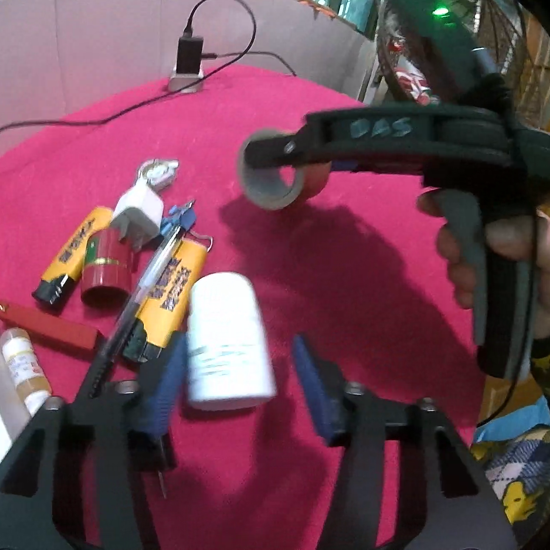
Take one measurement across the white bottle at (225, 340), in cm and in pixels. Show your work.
True size: about 3.4 cm
Edges: (188, 341), (265, 340)
Apparent size = sqrt((265 - 188)^2 + (341 - 340)^2) = 77 px
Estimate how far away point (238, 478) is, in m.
0.100
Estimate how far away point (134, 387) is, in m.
0.074
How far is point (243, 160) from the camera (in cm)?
15.6
